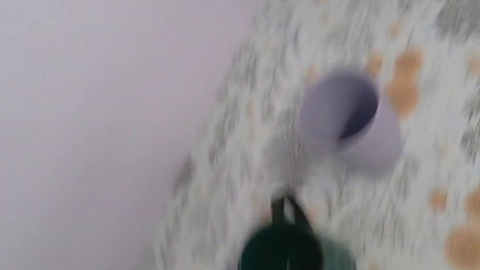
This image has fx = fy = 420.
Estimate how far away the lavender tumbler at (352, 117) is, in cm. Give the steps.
Physical span ≈ 10.6 cm
Opposite edges: (306, 92), (402, 145)
Span in the image = sqrt((402 - 306)^2 + (145 - 92)^2) = 110 px
Depth = focal length * physical span / span in the image = 420 * 10.6 / 110 = 40.5 cm
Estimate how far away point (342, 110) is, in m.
0.406
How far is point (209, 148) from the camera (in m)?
0.584
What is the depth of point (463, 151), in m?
0.391
